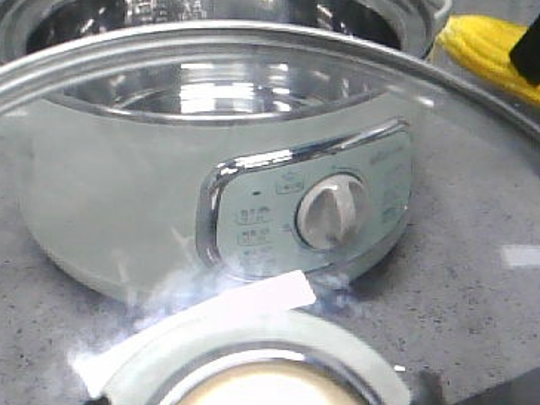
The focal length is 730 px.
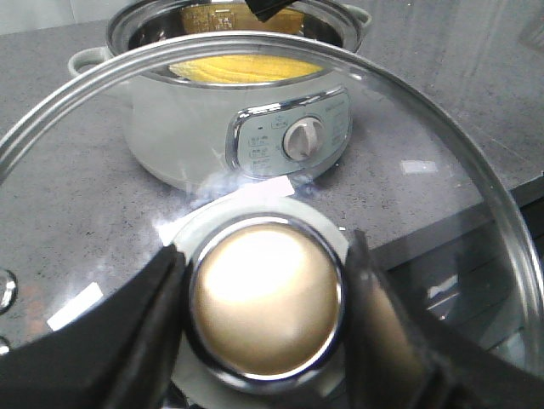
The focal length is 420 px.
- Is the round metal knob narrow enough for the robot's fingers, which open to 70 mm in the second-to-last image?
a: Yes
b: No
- a
